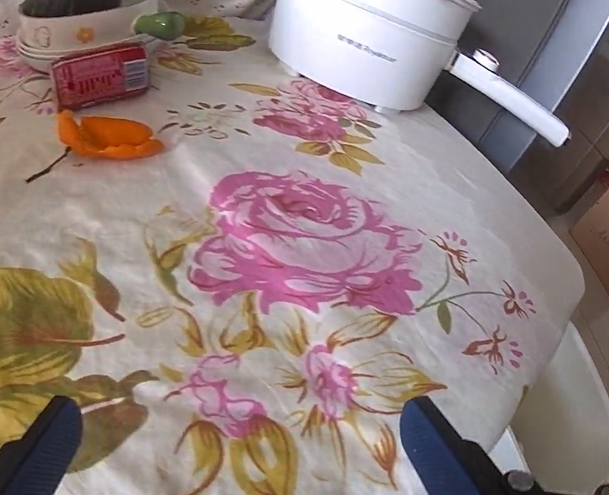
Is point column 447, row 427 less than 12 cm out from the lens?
Yes.
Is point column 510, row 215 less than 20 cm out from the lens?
No.
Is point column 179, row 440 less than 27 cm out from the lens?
Yes.
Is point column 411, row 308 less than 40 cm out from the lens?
Yes.
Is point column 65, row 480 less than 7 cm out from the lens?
No.
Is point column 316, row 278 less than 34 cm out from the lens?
Yes.
